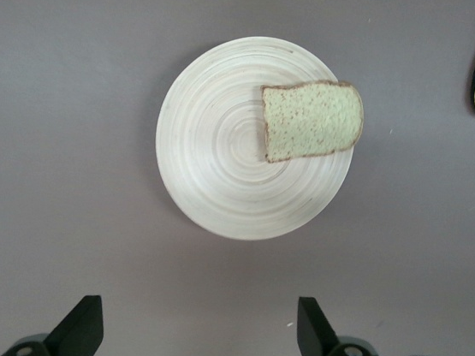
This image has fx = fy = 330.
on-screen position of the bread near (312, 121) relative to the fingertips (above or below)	above
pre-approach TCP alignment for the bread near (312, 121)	5.8 inches right, then 5.3 inches up
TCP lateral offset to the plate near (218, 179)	0.2 inches right
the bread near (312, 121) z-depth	19.4 inches
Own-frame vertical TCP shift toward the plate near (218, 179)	up
